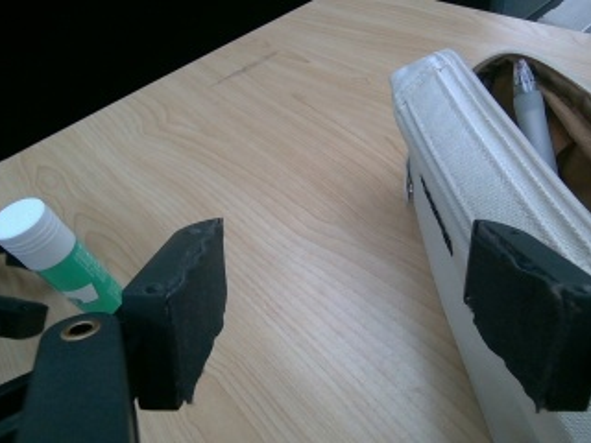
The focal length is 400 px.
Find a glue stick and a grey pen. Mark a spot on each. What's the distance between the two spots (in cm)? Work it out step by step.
Glue stick: pixel (30, 231), depth ≈ 18.0 cm
Grey pen: pixel (527, 102), depth ≈ 17.5 cm
Gap across the image ≈ 22.9 cm
Depth gap = 18.0 − 17.5 = 0.5 cm
Straight-line distance = √(gap across the image² + depth gap²) = √(22.9² + 0.5²) = 22.9 cm
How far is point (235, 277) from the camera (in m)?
0.260
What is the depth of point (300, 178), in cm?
31.4
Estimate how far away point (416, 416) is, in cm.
19.0
